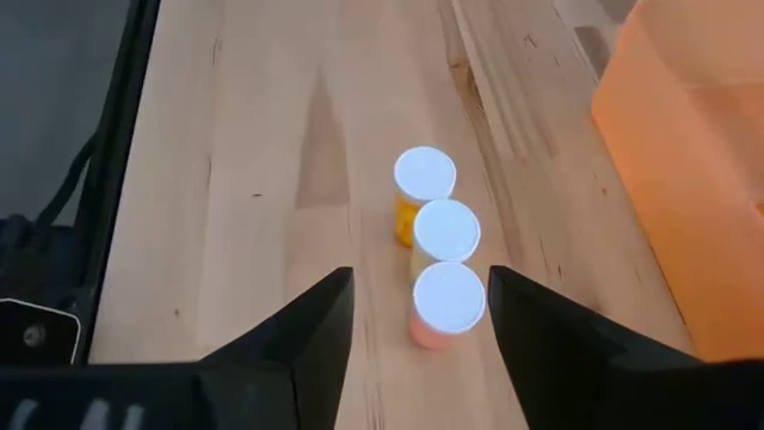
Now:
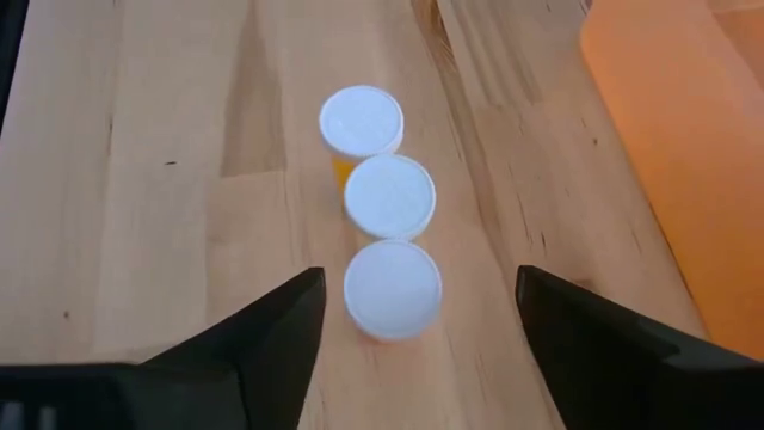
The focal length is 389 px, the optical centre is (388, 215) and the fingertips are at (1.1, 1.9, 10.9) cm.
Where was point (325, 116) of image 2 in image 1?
[398, 169]
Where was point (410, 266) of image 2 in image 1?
[462, 284]
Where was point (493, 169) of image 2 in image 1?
[519, 210]
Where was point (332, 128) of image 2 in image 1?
[403, 178]
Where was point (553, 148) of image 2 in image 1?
[568, 195]
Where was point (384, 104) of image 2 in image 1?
[443, 161]
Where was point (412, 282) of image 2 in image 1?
[464, 294]
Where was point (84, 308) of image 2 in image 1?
[189, 307]
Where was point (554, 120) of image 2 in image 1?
[570, 172]
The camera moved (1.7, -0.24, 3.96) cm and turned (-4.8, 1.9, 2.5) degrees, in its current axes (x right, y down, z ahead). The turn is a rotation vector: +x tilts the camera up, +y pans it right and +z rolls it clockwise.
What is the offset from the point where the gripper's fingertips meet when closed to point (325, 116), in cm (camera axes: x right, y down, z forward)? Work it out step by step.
In image 1: (398, 169)
Lens distortion: small
With the camera's turn undone = (398, 169) rotated by (4.8, -1.9, -2.5) degrees = (382, 135)
Parallax in x = 382 - 325 = 57 px
Pixels from centre = 382 - 388 = -6 px
Depth = (focal length * move right - pixels from centre * move ahead) / parallax = (389 * 1.7 - (-6) * 3.96) / 57 = (661.3 - (-23.76)) / 57 = 685.06 / 57 = 12.0 cm
Right of the camera = (x - centre x) * depth / focal length = (325 - 388) * 12.0 / 389 = -1.9 cm
Down from the camera = (y - centre y) * depth / focal length = (116 - 215) * 12.0 / 389 = -3.1 cm
Offset = (right, down, depth) - fingertips = (-1.9, -3.1, 12.0) - (1.1, 1.9, 10.9) = (-3.0, -5.0, 1.1) cm
Between the fingers? no
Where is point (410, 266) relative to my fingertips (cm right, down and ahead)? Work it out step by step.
In image 1: (462, 284)
Lens distortion: small
With the camera's turn undone = (462, 284) rotated by (4.8, -1.9, -2.5) degrees = (450, 248)
Parallax in x = 450 - 410 = 40 px
Pixels from centre = 450 - 388 = 62 px
Depth = (focal length * move right - pixels from centre * move ahead) / parallax = (389 * 1.7 - 62 * 3.96) / 40 = (661.3 - 245.52) / 40 = 415.78 / 40 = 10.4 cm
Right of the camera = (x - centre x) * depth / focal length = (410 - 388) * 10.4 / 389 = 0.6 cm
Down from the camera = (y - centre y) * depth / focal length = (266 - 215) * 10.4 / 389 = 1.4 cm
Offset = (right, down, depth) - fingertips = (0.6, 1.4, 10.4) - (1.1, 1.9, 10.9) = (-0.5, -0.5, -0.5) cm
Between the fingers? yes
